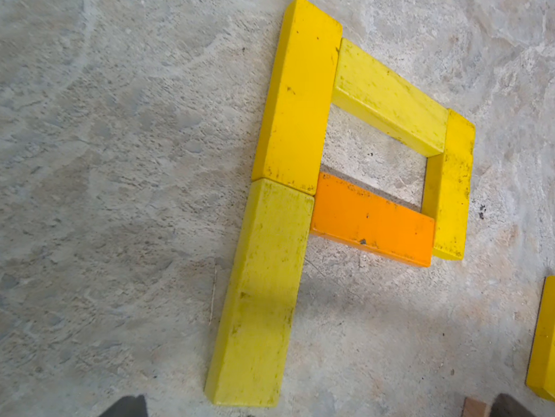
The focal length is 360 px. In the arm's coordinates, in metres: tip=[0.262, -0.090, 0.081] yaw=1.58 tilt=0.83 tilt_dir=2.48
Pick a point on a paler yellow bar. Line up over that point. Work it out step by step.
Paler yellow bar: pixel (251, 351)
Going straight down, the gripper lands at: (237, 360)
Error right in the image ≈ 0.006 m
Error up in the image ≈ 0.002 m
Image right, in the arm's axes = (cos(yaw), sin(yaw)) = (cos(1.58), sin(1.58)) = (-0.009, 1.000)
Image up, in the arm's axes = (-sin(yaw), cos(yaw)) = (-1.000, -0.009)
Move = error right * image right + error up * image up = 0.006 * (-0.009, 1.000) + 0.002 * (-1.000, -0.009) = (-0.002, 0.006) m
Target = tip + move = (0.262, -0.090) + (-0.002, 0.006) = (0.260, -0.084) m
Distance to move = sqrt((-0.002)^2 + 0.006^2) = 0.006 m
Lined up before the move (within 0.02 m)? 0.006 < 0.02, so yes
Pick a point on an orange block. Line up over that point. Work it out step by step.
Orange block: pixel (357, 218)
Going straight down, the gripper lands at: (237, 360)
Error right in the image ≈ 0.062 m
Error up in the image ≈ 0.055 m
Image right, in the arm's axes = (cos(yaw), sin(yaw)) = (cos(1.58), sin(1.58)) = (-0.009, 1.000)
Image up, in the arm's axes = (-sin(yaw), cos(yaw)) = (-1.000, -0.009)
Move = error right * image right + error up * image up = 0.062 * (-0.009, 1.000) + 0.055 * (-1.000, -0.009) = (-0.056, 0.062) m
Target = tip + move = (0.262, -0.090) + (-0.056, 0.062) = (0.206, -0.028) m
Distance to move = sqrt((-0.056)^2 + 0.062^2) = 0.084 m
Lined up before the move (within 0.02 m)? 0.084 >= 0.02, so no
